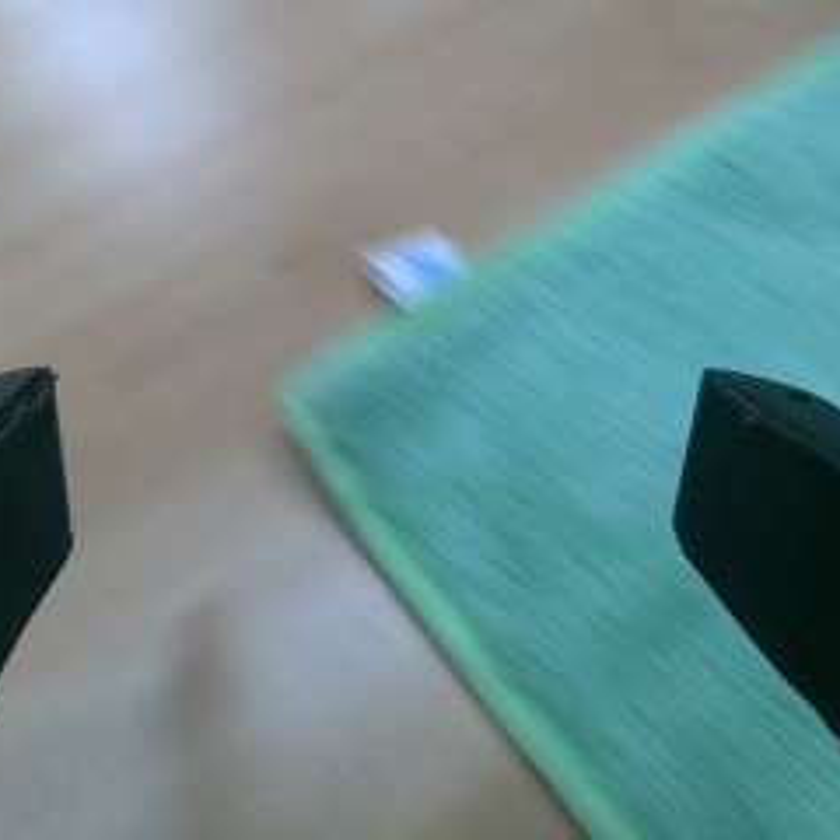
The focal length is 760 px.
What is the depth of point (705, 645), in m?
0.133
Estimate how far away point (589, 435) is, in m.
0.153
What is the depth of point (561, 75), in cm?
20.3
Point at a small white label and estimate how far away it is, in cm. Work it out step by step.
Location: (414, 267)
Edge pixels: (373, 285), (454, 245)
Size in the image = √((454 − 373)² + (285 − 245)²) = 90 px
Real size ≈ 2.2 cm
Distance = focal length × real size / size in the image = 760 × 2.2 / 90 = 18.6 cm
